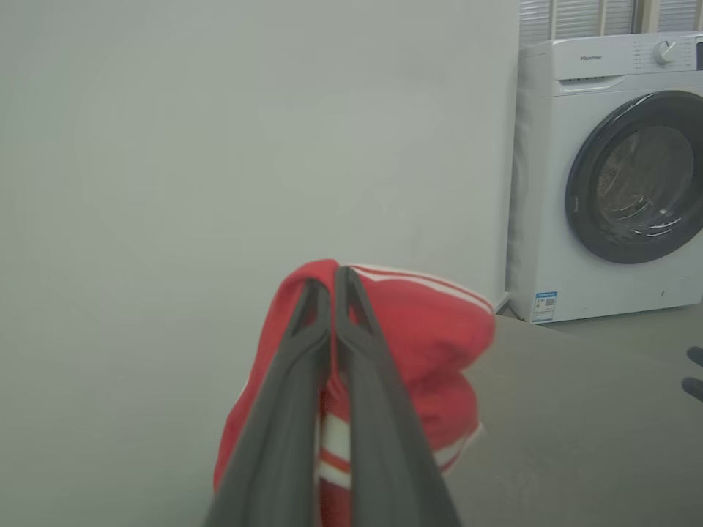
Input: Length of the straight line joining point (488, 55) and point (278, 83) (inches)? Answer in JSON.
Output: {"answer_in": 23.6}
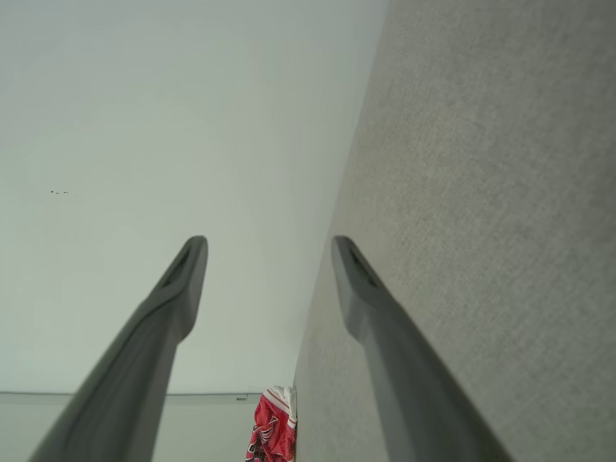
Input: Length of the straight line joining point (312, 205) and point (262, 323) (inches)? Answer in JSON.
Output: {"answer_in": 15.3}
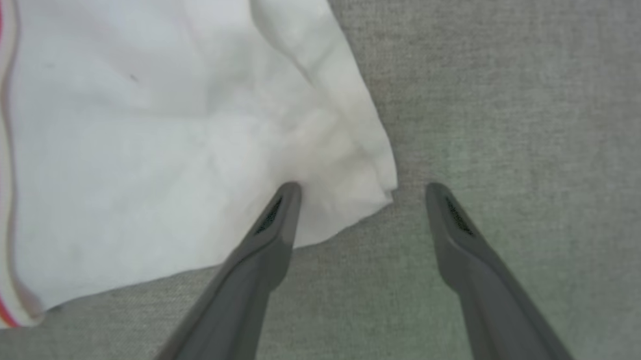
Input: Length of the straight line joining point (445, 279) and point (575, 176) (inches)? Answer in JSON.
Output: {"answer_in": 2.6}
